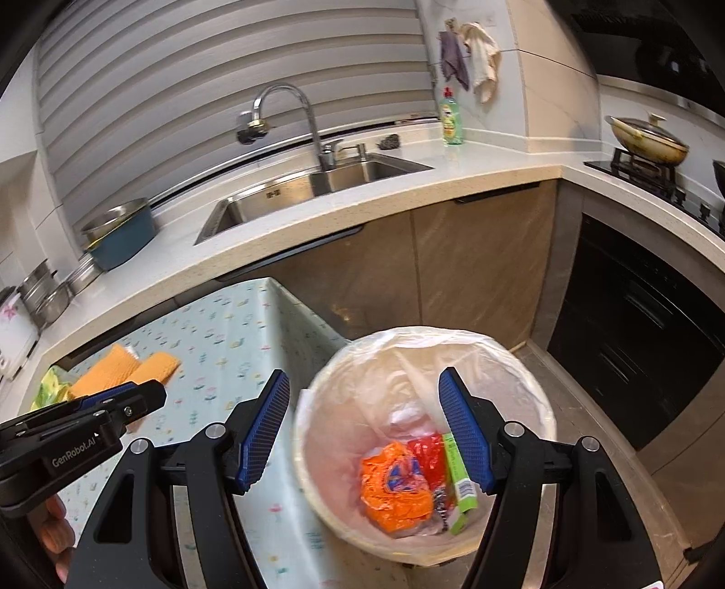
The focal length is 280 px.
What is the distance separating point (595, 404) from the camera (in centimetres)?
71.2

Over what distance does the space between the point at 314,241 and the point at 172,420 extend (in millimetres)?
376

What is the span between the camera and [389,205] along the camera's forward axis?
511 mm

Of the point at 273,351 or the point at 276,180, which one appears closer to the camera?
the point at 273,351

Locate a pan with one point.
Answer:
(649, 139)

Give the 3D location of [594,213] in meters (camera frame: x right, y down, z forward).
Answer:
(0.633, -0.229, 0.555)

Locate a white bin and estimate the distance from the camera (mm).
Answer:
(535,408), 226 mm

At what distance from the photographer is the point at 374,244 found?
0.56 meters

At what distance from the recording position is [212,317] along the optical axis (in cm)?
41.2

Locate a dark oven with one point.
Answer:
[636, 326]

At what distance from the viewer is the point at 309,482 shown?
7.62 inches

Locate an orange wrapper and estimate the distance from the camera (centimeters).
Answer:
[394,490], 31.0 centimeters

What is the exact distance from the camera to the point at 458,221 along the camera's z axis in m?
0.60

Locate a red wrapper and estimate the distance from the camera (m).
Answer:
[428,456], 0.357 m

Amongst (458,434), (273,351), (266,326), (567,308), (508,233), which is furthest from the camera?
(567,308)

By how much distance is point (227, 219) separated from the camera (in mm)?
771

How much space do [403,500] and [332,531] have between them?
0.554 feet

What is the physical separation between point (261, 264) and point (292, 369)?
9.17 inches

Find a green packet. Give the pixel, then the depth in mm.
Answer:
(458, 481), 280 mm

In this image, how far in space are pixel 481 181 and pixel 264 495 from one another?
0.65 metres

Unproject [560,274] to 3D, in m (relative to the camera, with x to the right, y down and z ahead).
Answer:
(0.658, -0.072, 0.772)

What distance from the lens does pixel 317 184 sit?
0.90 m

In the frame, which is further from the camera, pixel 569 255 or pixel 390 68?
pixel 390 68
